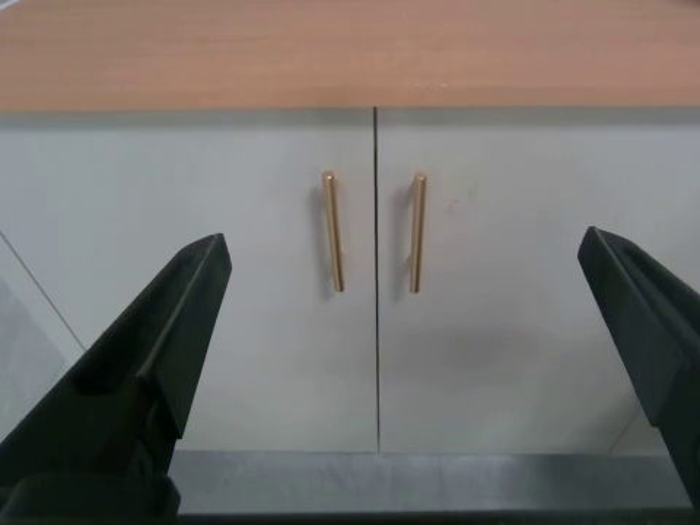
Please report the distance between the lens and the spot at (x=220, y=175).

It's 400 millimetres away.

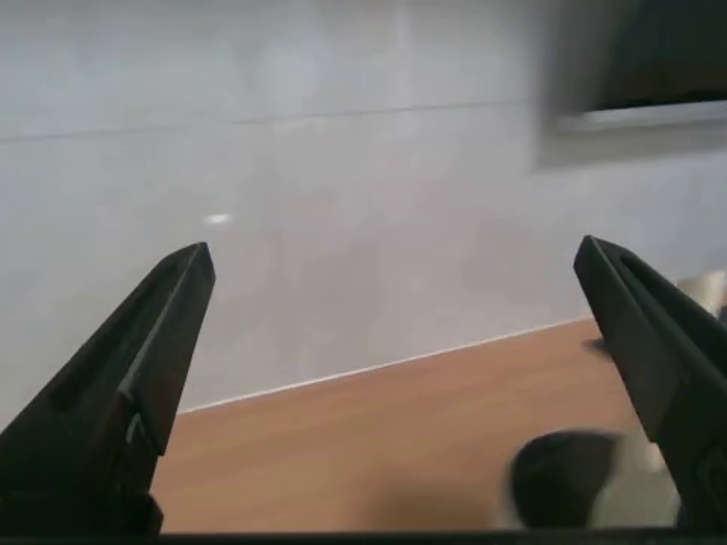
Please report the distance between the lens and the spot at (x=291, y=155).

It's 595 millimetres away.

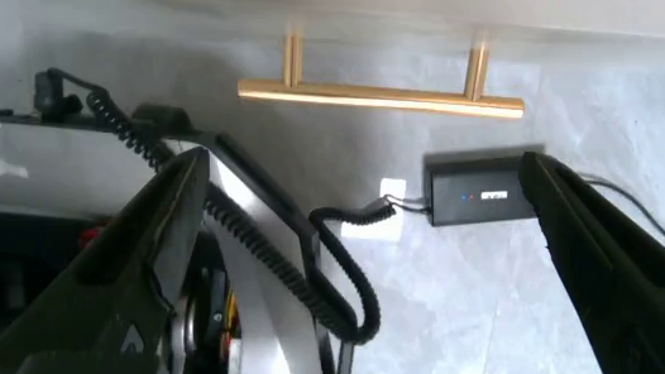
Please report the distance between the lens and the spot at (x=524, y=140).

It's 654 millimetres away.

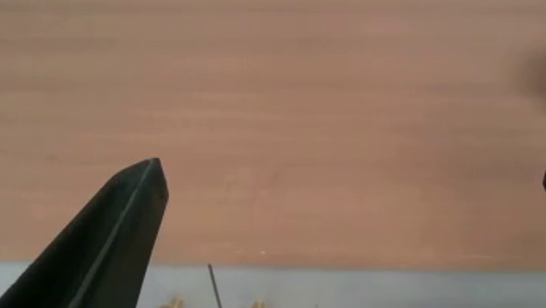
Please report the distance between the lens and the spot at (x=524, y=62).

It's 578 millimetres away.

